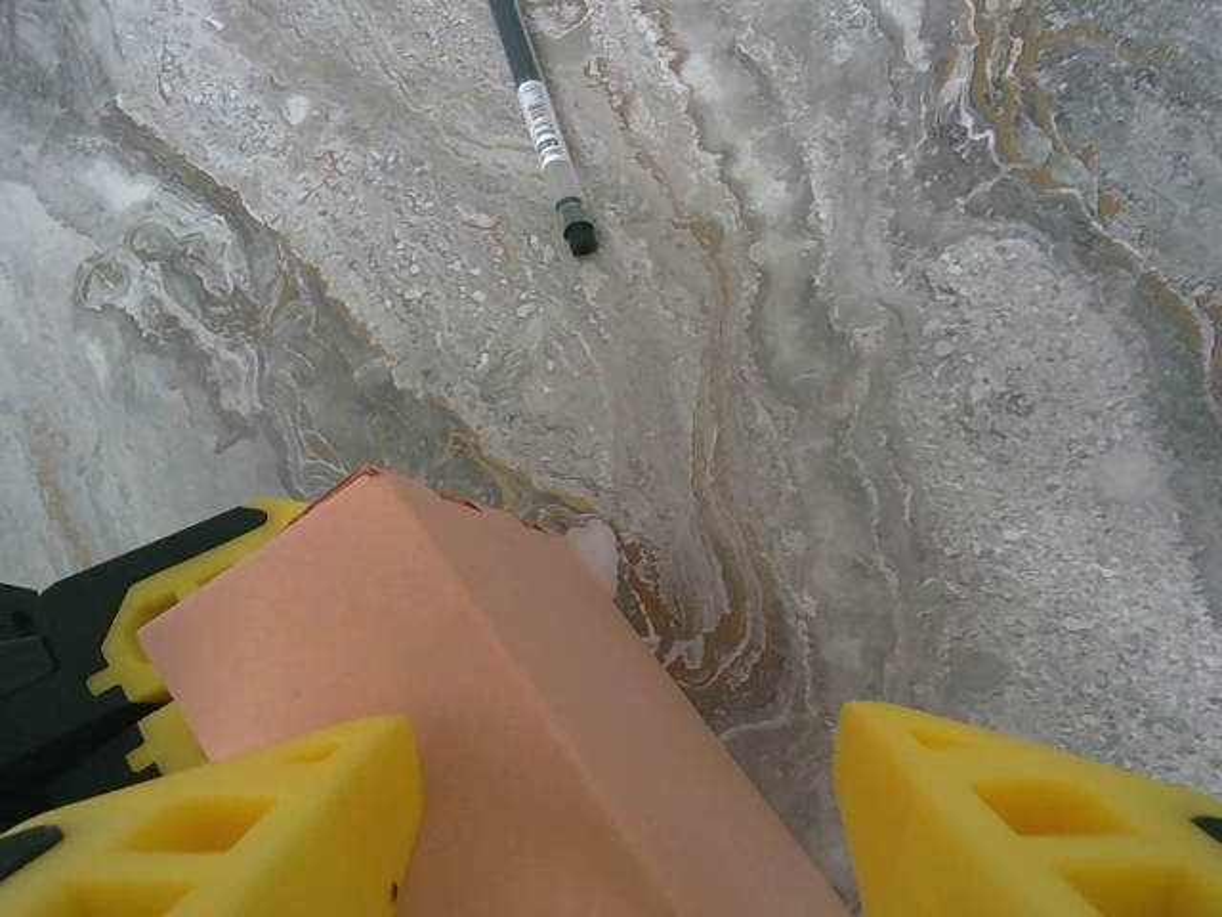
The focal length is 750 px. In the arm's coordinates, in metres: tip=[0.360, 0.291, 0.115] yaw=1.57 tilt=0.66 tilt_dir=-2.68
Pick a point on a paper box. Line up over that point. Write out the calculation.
Paper box: at (478, 707)
Spot straight below the gripper: (747, 652)
Error right in the picture: about -0.018 m
Error up in the picture: about 0.004 m
Picture right, in the arm's axes = (cos(yaw), sin(yaw)) = (cos(1.57), sin(1.57)) = (0.001, 1.000)
Picture up, in the arm's axes = (-sin(yaw), cos(yaw)) = (-1.000, 0.001)
Move = error right * picture right + error up * picture up = -0.018 * (0.001, 1.000) + 0.004 * (-1.000, 0.001) = (-0.004, -0.018) m
Goal = tip + move = (0.360, 0.291) + (-0.004, -0.018) = (0.356, 0.273) m
Length of the move = sqrt((-0.004)^2 + (-0.018)^2) = 0.018 m
Lined up already (within 0.02 m)? 0.018 < 0.02, so yes
